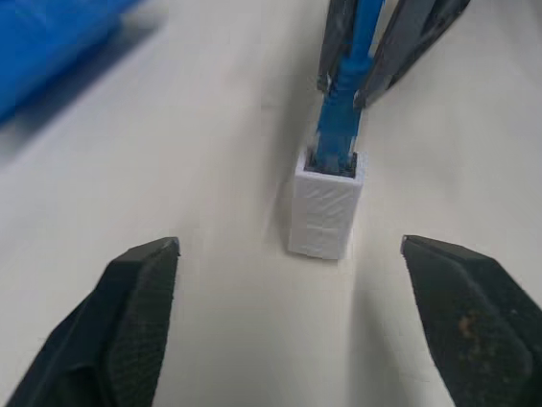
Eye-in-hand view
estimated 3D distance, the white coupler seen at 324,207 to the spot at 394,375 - 2.1 in.
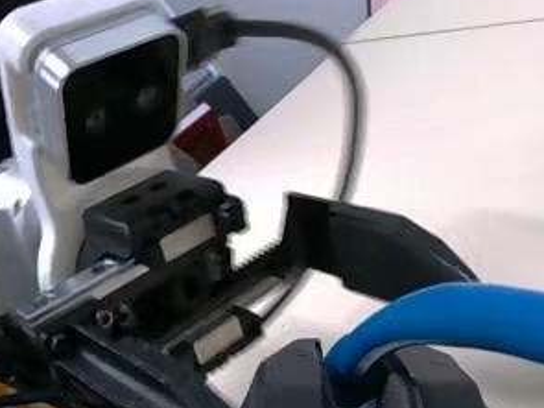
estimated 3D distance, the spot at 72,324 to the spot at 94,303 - 0.4 in.
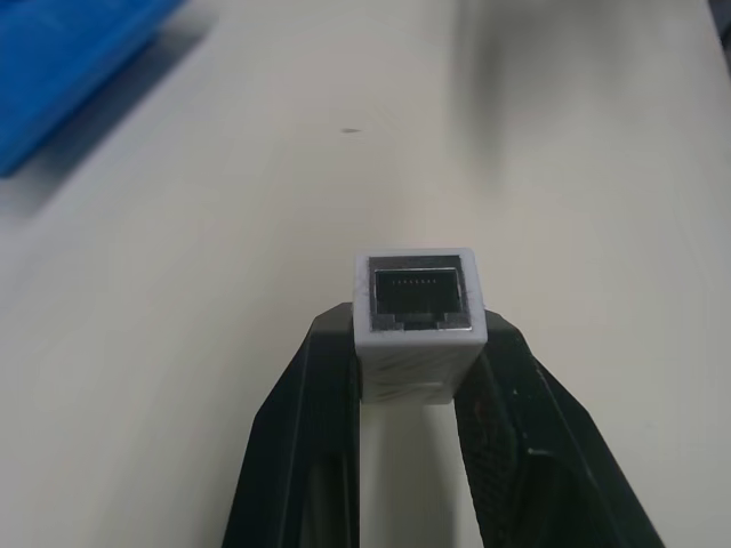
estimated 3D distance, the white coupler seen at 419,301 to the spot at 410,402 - 1.1 in.
